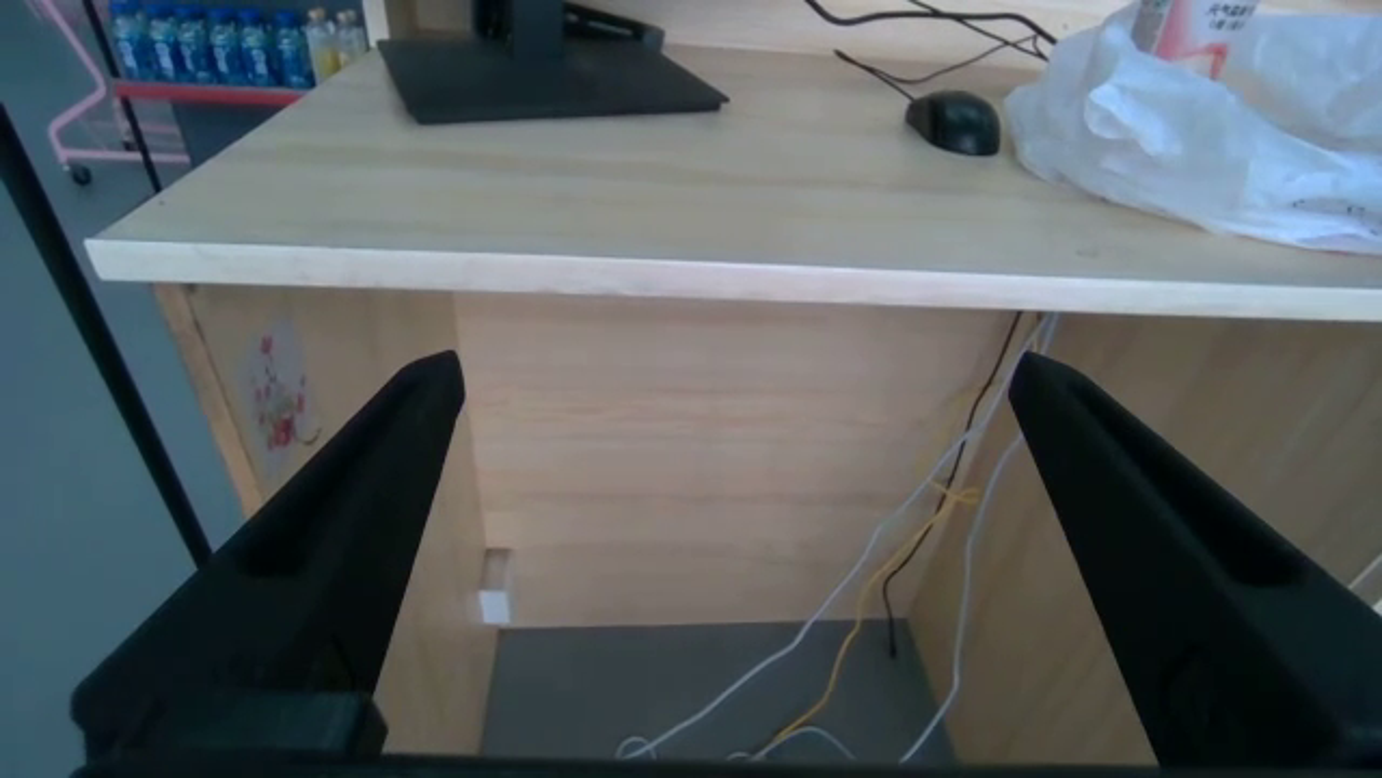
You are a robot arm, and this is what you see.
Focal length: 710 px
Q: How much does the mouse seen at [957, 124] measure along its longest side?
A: 6.6 cm.
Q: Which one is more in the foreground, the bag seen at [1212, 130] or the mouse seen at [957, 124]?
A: The bag.
